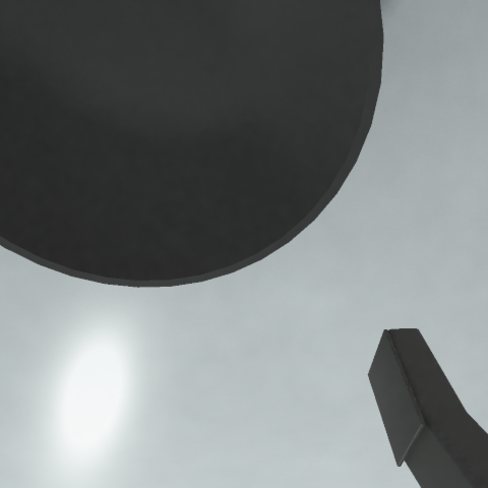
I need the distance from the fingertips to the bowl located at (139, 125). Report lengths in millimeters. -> 69 mm.
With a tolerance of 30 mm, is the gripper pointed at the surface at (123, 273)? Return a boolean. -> True
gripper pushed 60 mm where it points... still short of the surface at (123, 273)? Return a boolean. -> False
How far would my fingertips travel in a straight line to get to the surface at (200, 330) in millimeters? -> 83 mm.
